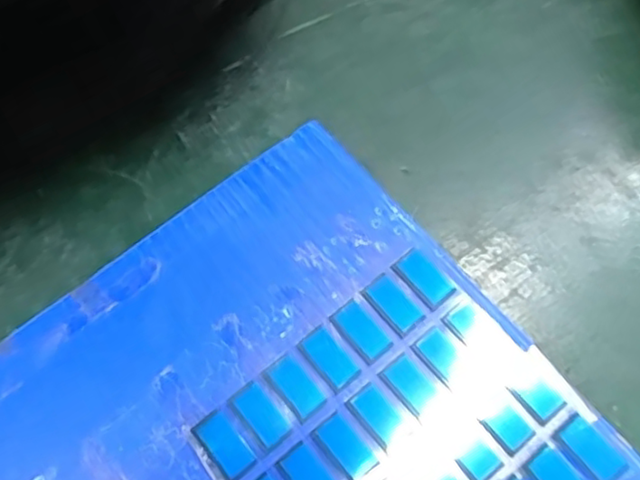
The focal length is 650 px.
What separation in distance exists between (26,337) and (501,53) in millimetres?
141

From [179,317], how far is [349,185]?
50mm

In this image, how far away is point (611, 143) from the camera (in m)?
0.17

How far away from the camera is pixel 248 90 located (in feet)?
0.56

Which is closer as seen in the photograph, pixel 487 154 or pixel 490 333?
pixel 490 333

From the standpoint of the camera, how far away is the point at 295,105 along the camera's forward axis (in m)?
0.17

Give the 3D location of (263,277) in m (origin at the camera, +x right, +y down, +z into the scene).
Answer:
(-0.013, 0.008, 0.147)

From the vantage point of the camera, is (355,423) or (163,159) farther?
(163,159)

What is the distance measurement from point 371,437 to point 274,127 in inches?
3.15

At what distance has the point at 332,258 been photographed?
0.15 m

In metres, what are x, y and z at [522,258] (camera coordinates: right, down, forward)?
(0.049, 0.004, 0.159)

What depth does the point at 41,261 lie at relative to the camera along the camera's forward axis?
152mm

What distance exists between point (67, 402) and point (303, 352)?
5.1 cm

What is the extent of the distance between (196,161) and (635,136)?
115 mm

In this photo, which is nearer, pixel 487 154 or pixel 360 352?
pixel 360 352

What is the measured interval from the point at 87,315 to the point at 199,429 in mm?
36

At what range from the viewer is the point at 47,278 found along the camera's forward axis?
0.15 meters

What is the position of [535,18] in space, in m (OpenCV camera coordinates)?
(0.061, -0.063, 0.185)

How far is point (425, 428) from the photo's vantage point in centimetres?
13.5

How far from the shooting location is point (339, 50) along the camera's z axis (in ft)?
0.58

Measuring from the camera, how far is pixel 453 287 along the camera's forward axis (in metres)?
0.15
